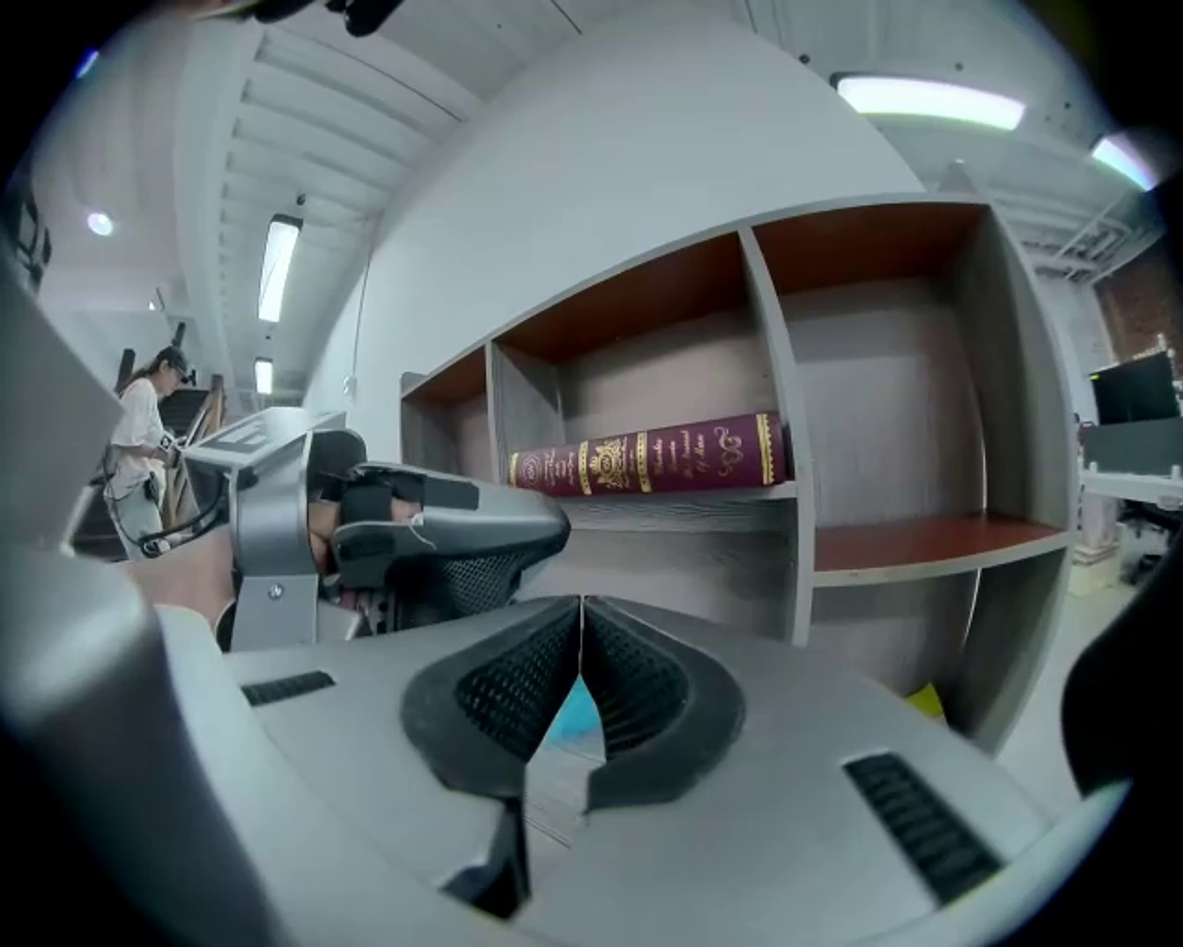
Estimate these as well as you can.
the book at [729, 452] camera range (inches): 6
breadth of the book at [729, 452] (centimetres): 4
